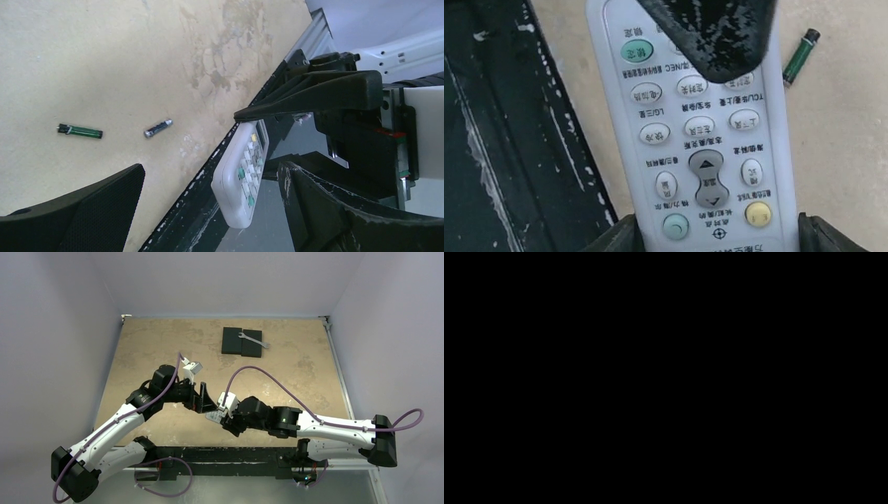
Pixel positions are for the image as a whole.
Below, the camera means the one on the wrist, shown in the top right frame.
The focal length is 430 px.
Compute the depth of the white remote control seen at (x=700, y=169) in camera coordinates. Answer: 121 millimetres.
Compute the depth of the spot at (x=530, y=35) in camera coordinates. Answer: 320 millimetres.
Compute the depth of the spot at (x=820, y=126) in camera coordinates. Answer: 287 millimetres.
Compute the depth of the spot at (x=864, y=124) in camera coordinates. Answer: 283 millimetres.
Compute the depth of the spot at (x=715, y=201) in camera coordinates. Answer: 123 millimetres.
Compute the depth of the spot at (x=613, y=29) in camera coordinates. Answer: 114 millimetres.
